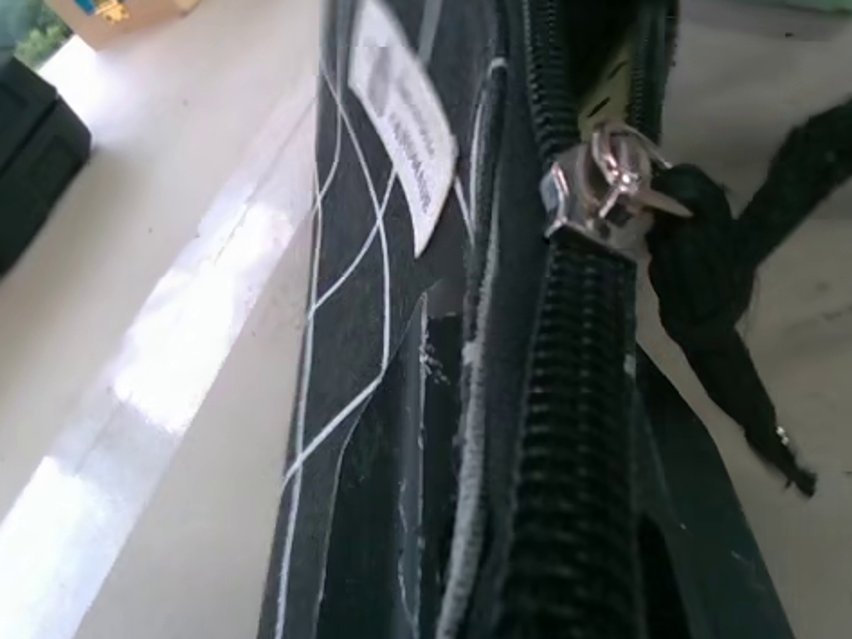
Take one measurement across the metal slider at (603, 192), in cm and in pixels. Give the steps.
Physical span ≈ 1.1 cm
Endpoints: (568, 151), (642, 239)
Span in pixels = √((642 − 568)² + (239 − 151)²) = 115 px
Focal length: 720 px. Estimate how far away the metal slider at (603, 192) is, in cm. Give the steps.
Distance = focal length × physical span / span in pixels = 720 × 1.1 / 115 = 6.9 cm
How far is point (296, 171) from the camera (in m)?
0.237
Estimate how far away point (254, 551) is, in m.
0.143
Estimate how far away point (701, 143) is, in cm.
16.1
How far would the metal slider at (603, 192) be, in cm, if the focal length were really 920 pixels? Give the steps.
Distance = focal length × physical span / span in pixels = 920 × 1.1 / 115 = 8.8 cm
